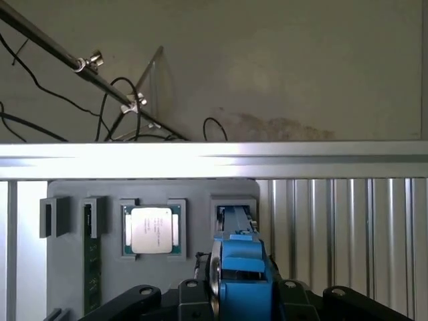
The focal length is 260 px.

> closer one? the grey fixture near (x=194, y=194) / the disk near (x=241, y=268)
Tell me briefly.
I'd say the disk.
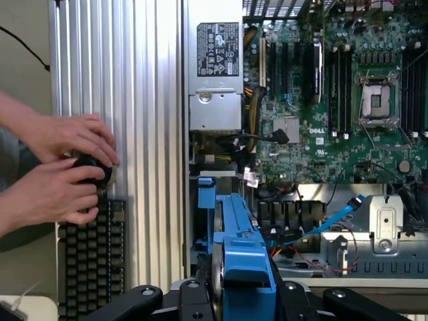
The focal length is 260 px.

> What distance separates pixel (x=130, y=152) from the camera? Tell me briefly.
49.8 centimetres or so.
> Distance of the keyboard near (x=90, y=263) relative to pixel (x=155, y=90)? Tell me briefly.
Estimated: 33.7 centimetres.
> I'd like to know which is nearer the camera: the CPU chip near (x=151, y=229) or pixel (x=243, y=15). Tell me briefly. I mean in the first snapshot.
The CPU chip near (x=151, y=229) is closest.
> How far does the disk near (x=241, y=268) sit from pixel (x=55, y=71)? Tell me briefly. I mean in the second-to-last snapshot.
About 128.5 centimetres, straight-line.
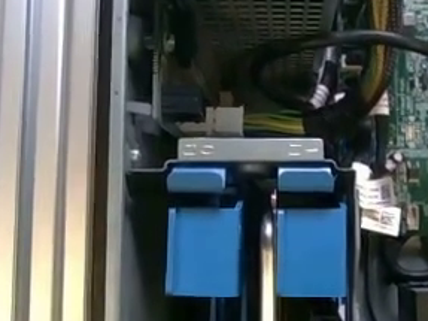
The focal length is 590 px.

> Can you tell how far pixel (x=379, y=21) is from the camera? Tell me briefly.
The depth is 23.8 centimetres.
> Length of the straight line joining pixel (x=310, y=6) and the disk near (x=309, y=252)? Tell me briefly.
That's roughly 9.0 centimetres.
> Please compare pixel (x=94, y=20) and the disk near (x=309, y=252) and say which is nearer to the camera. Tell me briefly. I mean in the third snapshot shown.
The disk near (x=309, y=252) is the nearer one.
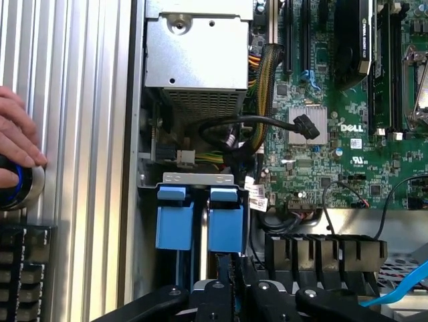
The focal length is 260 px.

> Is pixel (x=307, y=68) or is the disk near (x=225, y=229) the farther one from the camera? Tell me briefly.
Probably pixel (x=307, y=68).
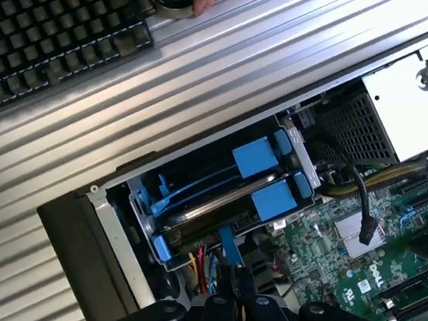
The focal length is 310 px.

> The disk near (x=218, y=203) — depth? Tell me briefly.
21.7 centimetres, roughly.
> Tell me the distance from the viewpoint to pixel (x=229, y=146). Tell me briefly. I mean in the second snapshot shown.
Maybe 46.1 centimetres.
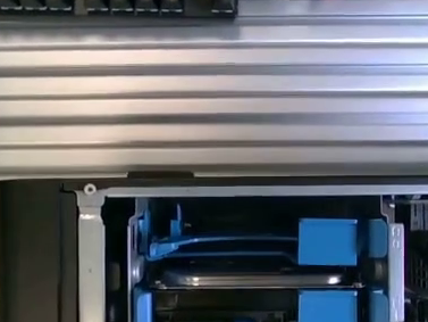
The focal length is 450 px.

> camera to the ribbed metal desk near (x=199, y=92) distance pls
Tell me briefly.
Looks like 36.9 centimetres.
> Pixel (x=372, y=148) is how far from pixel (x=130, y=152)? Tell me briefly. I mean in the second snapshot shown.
Looks like 43.9 centimetres.
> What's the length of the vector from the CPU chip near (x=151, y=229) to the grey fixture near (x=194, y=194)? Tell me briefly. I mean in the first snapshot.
They're about 5.2 centimetres apart.
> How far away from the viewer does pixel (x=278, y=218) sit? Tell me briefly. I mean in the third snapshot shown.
Pixel (x=278, y=218) sits about 17.6 centimetres away.
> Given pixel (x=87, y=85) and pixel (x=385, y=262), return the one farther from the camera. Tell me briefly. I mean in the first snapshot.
It would be pixel (x=87, y=85).
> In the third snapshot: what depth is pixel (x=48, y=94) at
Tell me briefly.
It's about 35.9 centimetres away.
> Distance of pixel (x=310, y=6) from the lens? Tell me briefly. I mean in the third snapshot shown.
Pixel (x=310, y=6) sits about 20.8 centimetres away.
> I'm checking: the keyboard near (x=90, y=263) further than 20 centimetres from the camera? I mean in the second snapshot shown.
yes
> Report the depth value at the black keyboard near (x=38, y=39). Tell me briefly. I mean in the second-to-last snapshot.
About 33.0 centimetres from the camera.
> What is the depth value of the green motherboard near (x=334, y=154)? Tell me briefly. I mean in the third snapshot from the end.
The depth is 30.5 centimetres.
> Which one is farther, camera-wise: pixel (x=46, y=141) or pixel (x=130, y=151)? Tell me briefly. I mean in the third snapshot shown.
Pixel (x=46, y=141) is the farther one.
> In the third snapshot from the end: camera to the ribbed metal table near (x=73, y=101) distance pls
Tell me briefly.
Roughly 33.2 centimetres from the viewpoint.
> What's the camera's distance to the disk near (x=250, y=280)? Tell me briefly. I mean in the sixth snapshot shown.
Estimated at 20.7 centimetres.
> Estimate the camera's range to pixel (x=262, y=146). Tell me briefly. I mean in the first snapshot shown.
I'd say 26.6 centimetres.
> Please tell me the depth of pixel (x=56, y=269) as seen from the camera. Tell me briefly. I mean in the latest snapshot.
Its depth is about 18.3 centimetres.
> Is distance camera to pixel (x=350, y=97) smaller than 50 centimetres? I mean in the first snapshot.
no
